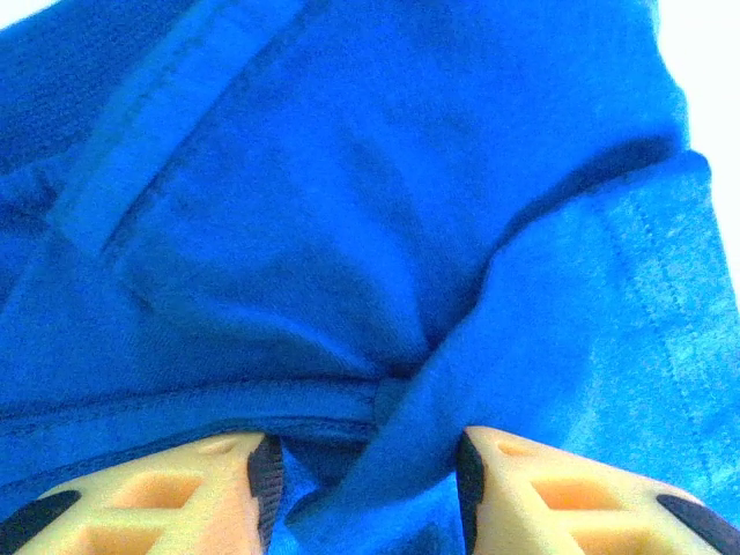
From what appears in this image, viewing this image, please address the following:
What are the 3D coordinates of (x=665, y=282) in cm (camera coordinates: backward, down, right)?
(-10.2, 0.0, 6.8)

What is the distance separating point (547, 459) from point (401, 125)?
0.066 m

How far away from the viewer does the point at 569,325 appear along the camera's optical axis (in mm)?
97

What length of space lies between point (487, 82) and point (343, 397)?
0.068m

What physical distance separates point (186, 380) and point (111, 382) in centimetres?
1.4

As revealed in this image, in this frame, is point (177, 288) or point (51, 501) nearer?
point (51, 501)

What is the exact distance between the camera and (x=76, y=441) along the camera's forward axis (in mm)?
85

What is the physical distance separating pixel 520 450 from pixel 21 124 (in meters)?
0.106

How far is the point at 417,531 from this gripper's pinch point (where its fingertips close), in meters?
0.024

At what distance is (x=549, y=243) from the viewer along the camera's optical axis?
0.093 meters

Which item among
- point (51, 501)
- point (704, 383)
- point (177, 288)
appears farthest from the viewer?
point (704, 383)

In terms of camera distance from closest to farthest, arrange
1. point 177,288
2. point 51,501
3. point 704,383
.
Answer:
point 51,501 < point 177,288 < point 704,383

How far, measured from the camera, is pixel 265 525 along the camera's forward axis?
3.46 inches

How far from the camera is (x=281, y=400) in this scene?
0.087m

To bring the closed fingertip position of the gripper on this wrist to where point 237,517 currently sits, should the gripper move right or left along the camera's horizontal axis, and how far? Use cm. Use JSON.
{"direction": "left", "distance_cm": 2.0}

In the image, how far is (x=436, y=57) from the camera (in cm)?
8.6

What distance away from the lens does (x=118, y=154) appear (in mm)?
80

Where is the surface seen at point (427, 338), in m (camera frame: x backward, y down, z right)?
(-0.094, 0.012, 0.013)

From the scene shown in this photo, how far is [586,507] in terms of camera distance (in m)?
0.071

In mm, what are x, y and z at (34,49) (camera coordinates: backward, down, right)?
(-79, -41, -58)

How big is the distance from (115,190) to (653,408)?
0.416ft

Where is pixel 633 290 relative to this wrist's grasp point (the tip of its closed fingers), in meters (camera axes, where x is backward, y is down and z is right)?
(-0.007, -0.032, 0.060)

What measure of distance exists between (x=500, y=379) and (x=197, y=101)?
0.259 feet

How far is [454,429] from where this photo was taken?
8.9cm

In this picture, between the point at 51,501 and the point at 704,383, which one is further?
the point at 704,383

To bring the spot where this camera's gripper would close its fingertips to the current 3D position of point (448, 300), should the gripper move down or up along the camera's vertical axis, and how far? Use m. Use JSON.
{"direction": "up", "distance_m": 0.030}
